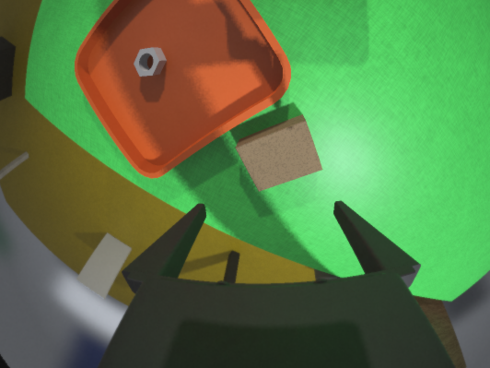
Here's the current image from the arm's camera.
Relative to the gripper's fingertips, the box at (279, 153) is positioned 0.4 inches to the right, 0.9 inches up and 3.1 inches forward.
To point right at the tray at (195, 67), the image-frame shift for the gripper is up.
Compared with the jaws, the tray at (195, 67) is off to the left.
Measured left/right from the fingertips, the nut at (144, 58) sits 5.7 inches to the left.
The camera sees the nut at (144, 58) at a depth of 6.8 inches.
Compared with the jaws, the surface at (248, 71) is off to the left.
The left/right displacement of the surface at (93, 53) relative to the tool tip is 9.6 inches to the left.
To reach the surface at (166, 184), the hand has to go left.
